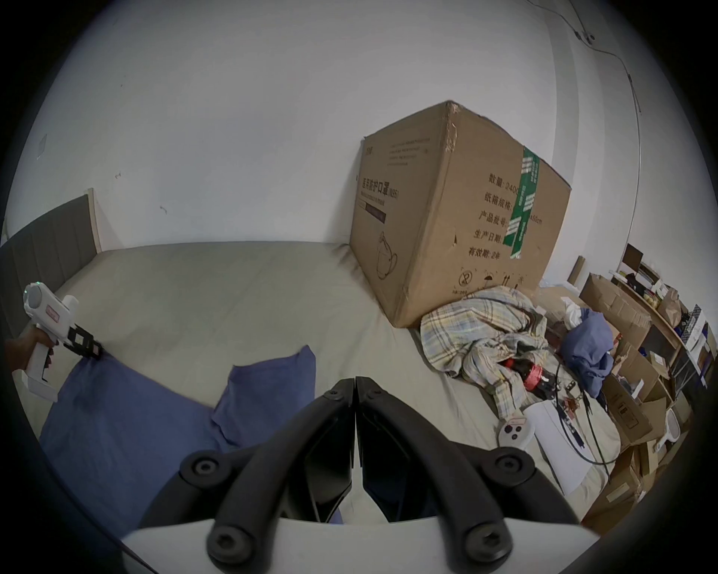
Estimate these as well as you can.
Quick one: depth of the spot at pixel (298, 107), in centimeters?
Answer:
Its depth is about 63.6 centimeters.
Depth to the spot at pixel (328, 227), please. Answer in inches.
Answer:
Somewhere near 37.3 inches.
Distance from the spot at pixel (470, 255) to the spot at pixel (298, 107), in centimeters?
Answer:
Estimated: 85.1 centimeters.
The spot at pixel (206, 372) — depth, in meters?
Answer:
The spot at pixel (206, 372) sits about 0.285 meters away.
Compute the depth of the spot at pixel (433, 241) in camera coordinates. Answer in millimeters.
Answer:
The depth is 390 millimeters.
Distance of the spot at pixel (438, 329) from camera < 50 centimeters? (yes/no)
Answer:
yes
